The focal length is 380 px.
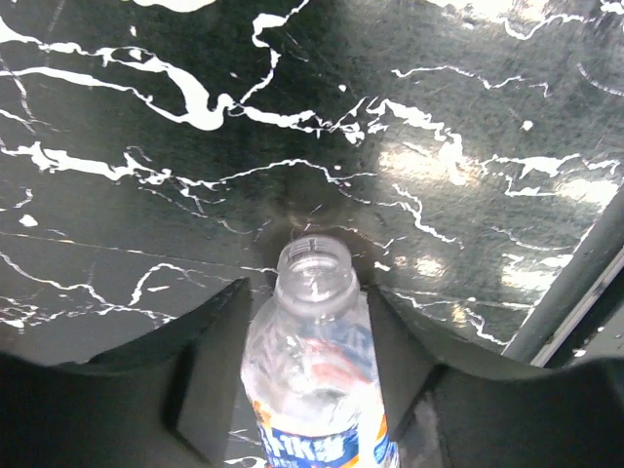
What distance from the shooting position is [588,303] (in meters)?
0.214

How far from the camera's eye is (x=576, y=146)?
15.2cm

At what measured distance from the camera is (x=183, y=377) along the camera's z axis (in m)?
0.077

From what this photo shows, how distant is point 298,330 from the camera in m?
0.151

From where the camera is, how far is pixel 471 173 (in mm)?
159

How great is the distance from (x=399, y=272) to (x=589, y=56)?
4.47 inches

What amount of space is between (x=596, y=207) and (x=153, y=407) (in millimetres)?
191

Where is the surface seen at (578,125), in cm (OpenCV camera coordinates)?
(10.4, -4.4, 14.7)

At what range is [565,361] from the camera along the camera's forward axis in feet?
0.759

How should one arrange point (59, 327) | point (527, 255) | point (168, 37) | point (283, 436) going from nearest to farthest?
point (168, 37) → point (283, 436) → point (527, 255) → point (59, 327)

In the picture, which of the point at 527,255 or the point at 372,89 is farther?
the point at 527,255

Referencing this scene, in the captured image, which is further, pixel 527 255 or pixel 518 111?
pixel 527 255

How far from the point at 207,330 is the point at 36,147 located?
12.1cm

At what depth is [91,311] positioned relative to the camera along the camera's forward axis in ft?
0.673

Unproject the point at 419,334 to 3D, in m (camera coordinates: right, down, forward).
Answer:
(0.025, 0.023, 0.088)

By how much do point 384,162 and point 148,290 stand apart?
5.30 inches

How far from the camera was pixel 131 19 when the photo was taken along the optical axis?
12.6 centimetres

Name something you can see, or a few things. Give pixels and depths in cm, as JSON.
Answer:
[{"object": "table", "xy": [439, 97], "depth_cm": 14.1}, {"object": "uncapped bottle", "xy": [314, 380], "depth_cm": 14.5}]
